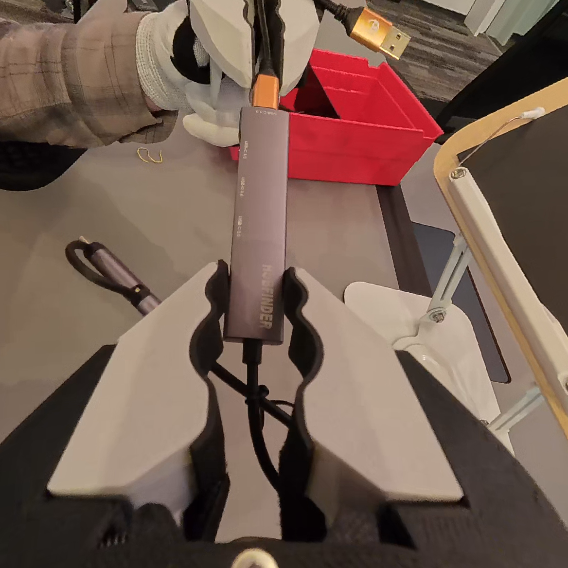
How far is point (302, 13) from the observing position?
211 mm

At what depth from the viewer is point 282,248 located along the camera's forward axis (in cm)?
14.9

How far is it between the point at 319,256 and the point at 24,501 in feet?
1.497

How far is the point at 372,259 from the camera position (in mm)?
528

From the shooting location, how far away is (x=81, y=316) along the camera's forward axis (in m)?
0.346

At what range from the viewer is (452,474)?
0.067 meters

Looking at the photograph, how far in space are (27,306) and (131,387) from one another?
0.326 m

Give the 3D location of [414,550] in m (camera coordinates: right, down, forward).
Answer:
(0.018, 0.038, 0.055)

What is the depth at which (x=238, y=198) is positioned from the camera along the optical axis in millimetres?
150

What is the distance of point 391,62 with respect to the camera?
3341 millimetres

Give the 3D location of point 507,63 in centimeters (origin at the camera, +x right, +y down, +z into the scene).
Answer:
(55.9, -55.4, 108.6)

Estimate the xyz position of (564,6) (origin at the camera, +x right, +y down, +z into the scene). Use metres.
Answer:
(0.622, -0.618, 0.978)

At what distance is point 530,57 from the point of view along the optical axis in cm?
108.0

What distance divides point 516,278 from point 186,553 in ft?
0.913

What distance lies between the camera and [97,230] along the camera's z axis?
16.33 inches
